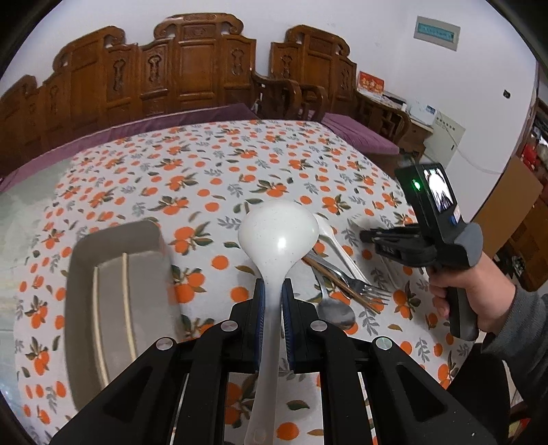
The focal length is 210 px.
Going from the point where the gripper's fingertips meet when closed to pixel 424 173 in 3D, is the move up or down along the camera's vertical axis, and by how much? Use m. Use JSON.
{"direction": "up", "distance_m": 0.095}

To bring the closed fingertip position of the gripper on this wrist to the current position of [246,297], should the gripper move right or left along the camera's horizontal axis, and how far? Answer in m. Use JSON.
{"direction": "left", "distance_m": 0.030}

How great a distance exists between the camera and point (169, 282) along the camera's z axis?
20.5cm

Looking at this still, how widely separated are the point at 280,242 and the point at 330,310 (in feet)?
0.442

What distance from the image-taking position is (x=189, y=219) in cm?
29.1

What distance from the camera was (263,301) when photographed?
0.105 meters

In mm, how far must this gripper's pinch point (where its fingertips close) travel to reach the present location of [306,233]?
40

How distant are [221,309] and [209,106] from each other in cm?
119.4

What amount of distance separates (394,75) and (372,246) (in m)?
1.979

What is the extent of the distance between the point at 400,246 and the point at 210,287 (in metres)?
0.212

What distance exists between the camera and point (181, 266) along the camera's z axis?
23.8 cm

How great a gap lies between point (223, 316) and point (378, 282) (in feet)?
0.686

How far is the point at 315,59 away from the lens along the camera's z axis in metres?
1.058

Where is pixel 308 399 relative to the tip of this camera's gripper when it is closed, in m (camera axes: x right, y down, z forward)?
(0.034, 0.128, 0.026)

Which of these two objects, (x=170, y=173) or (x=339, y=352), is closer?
(x=339, y=352)

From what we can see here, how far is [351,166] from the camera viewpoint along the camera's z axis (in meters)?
0.490

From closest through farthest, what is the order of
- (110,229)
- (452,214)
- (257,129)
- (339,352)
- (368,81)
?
(339,352) → (452,214) → (110,229) → (257,129) → (368,81)

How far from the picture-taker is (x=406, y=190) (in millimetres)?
180

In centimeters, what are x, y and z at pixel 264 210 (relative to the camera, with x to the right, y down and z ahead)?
(-0.6, -1.5, 14.1)

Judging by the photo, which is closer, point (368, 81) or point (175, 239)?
point (175, 239)

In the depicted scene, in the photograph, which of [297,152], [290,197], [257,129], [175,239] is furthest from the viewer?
[257,129]

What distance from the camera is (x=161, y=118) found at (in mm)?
867

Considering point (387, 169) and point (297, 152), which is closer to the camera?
point (297, 152)

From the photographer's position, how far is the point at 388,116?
107.9 cm

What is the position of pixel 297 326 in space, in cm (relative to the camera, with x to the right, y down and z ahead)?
(1.0, 3.8, 7.9)

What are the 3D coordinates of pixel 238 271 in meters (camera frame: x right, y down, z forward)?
(-0.042, 0.046, 0.247)

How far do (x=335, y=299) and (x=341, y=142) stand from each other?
1.786ft
